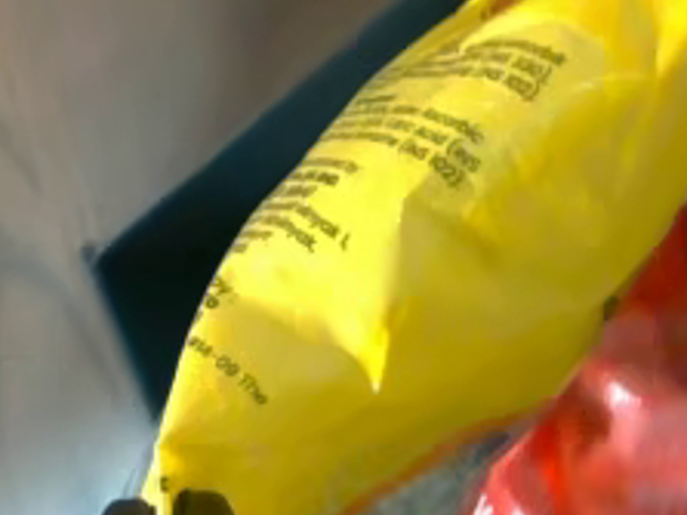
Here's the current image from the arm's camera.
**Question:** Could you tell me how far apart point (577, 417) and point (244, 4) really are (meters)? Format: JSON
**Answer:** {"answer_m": 0.191}

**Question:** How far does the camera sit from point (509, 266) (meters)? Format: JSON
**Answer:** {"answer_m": 0.110}

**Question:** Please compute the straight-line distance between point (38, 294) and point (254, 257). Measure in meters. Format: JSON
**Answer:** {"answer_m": 0.320}

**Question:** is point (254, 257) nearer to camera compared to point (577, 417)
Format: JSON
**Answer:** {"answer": true}

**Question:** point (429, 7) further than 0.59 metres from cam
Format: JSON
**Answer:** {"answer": false}

